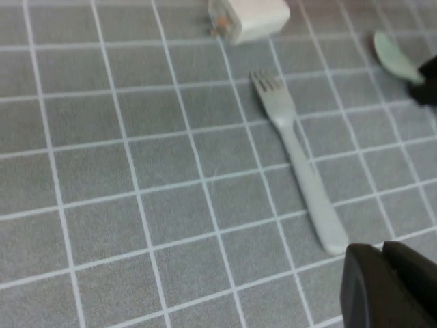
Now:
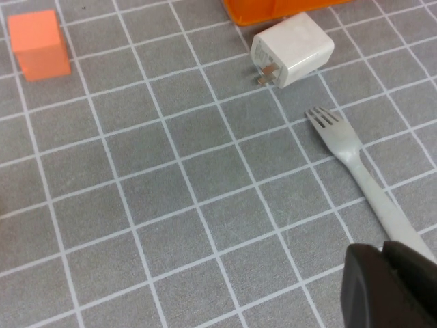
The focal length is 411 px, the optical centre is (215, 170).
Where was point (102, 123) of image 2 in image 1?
[34, 33]
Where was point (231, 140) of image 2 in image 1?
[172, 83]
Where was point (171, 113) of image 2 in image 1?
[114, 40]
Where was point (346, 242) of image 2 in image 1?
[267, 202]
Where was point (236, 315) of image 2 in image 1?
[147, 254]
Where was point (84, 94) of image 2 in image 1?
[20, 1]
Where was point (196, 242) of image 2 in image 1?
[118, 176]
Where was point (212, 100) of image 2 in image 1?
[160, 39]
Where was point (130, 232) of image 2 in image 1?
[46, 154]
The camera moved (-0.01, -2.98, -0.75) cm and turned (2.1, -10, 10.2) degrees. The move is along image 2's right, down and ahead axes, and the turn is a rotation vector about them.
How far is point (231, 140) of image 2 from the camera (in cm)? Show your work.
In image 1: (172, 83)
Lens distortion: small
Without the rotation = (172, 83) rotated by (-2.1, 10, -10.2) degrees = (230, 102)
Disparity in y = 102 - 140 = -38 px
Pixels from centre = 102 - 170 = -68 px
Depth = (focal length × move down - pixels from centre × move ahead) / disparity = (411 × (-2.98) - (-68) × (-0.75)) / (-38) = (-1224.78 - 51) / (-38) = -1275.78 / (-38) = 33.6 cm
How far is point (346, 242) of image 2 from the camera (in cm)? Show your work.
In image 1: (267, 202)
Lens distortion: small
Without the rotation = (267, 202) rotated by (-2.1, 10, -10.2) degrees = (349, 202)
Disparity in y = 202 - 242 = -40 px
Pixels from centre = 202 - 170 = 32 px
Depth = (focal length × move down - pixels from centre × move ahead) / disparity = (411 × (-2.98) - 32 × (-0.75)) / (-40) = (-1224.78 - (-24)) / (-40) = -1200.78 / (-40) = 30.0 cm
